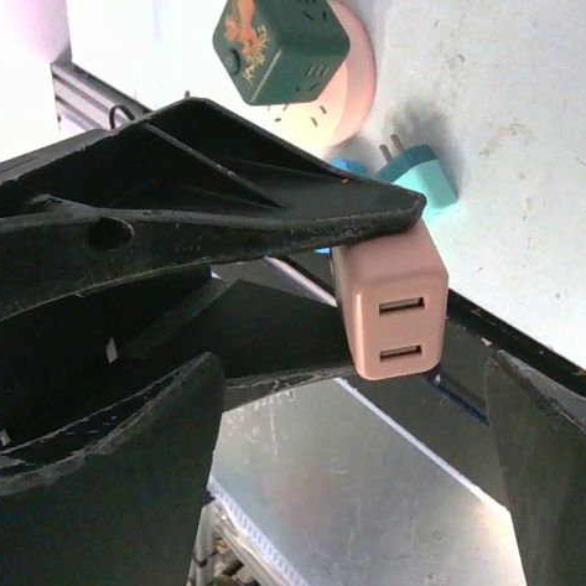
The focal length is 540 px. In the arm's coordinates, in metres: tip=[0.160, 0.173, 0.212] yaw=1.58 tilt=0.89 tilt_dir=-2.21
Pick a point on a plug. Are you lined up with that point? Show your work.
Plug: pixel (388, 269)
Going straight down, the gripper lands at: (359, 358)
Offset right in the image ≈ 0.009 m
Offset up in the image ≈ 0.028 m
Image right, in the arm's axes = (cos(yaw), sin(yaw)) = (cos(1.58), sin(1.58)) = (-0.009, 1.000)
Image up, in the arm's axes = (-sin(yaw), cos(yaw)) = (-1.000, -0.009)
Move = offset right × image right + offset up × image up = 0.009 × (-0.009, 1.000) + 0.028 × (-1.000, -0.009) = (-0.028, 0.009) m
Goal = tip + move = (0.160, 0.173) + (-0.028, 0.009) = (0.132, 0.182) m
Length of the move = √((-0.028)² + 0.009²) = 0.029 m
Lined up (within 0.02 m)? 0.029 ≥ 0.02, so no
